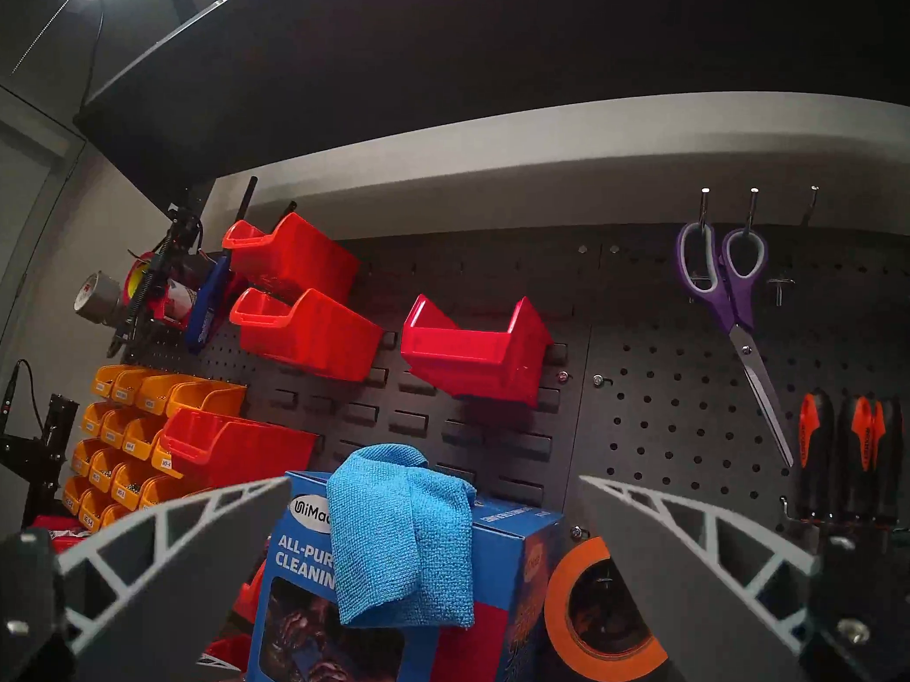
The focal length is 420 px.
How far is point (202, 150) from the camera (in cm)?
77.4
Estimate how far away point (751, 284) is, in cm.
30.8
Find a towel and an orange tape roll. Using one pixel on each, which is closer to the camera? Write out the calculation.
Towel: at (397, 515), depth ≈ 25.3 cm
Orange tape roll: at (600, 635), depth ≈ 33.2 cm
Depths: 25.3 < 33.2
Closer to the camera: towel
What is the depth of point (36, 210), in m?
1.720
